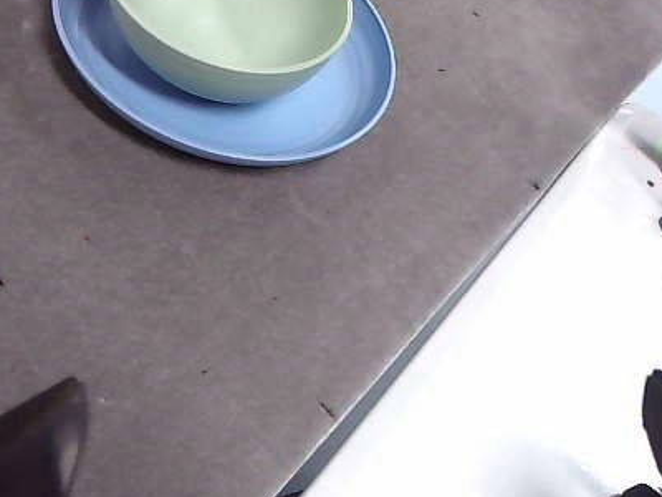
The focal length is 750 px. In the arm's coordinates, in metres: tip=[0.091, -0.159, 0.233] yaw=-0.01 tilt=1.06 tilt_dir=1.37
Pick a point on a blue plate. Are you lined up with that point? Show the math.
Blue plate: at (307, 123)
Going straight down, the gripper lands: below the image
Error right in the image: about 0.028 m
Error up in the image: about 0.271 m
Image right, in the arm's axes = (cos(yaw), sin(yaw)) = (cos(-0.01), sin(-0.01)) = (1.000, -0.010)
Image up, in the arm's axes = (-sin(yaw), cos(yaw)) = (0.010, 1.000)
Move = error right * image right + error up * image up = 0.028 * (1.000, -0.010) + 0.271 * (0.010, 1.000) = (0.031, 0.271) m
New position = tip + move = (0.091, -0.159) + (0.031, 0.271) = (0.122, 0.112) m
Length of the move = sqrt(0.031^2 + 0.271^2) = 0.273 m
Lined up (within 0.02 m)? 0.273 >= 0.02, so no
